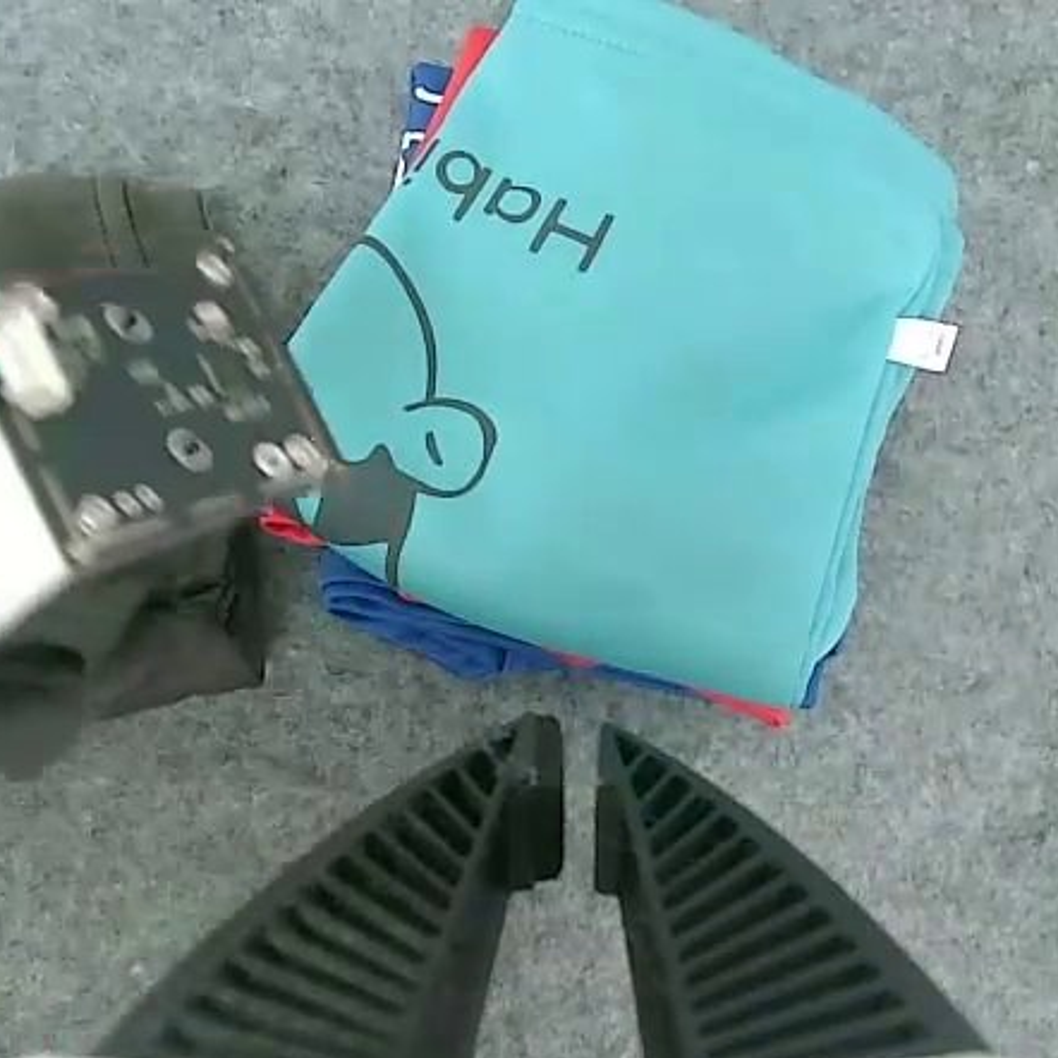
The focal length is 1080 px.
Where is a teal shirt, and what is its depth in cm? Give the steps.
Pixel: (666, 357)
Edges: (348, 257), (877, 456)
Size in pixels = √((877 − 348)² + (456 − 257)²) = 565 px
Real size ≈ 13.5 cm
Distance from the camera = focal length × real size ÷ size in pixels = 1080 × 13.5 ÷ 565 = 25.8 cm
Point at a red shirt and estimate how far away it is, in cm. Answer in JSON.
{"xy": [465, 70], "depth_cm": 29.1}
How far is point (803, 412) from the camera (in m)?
0.251
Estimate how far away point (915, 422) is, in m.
0.349
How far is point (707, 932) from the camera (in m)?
0.096
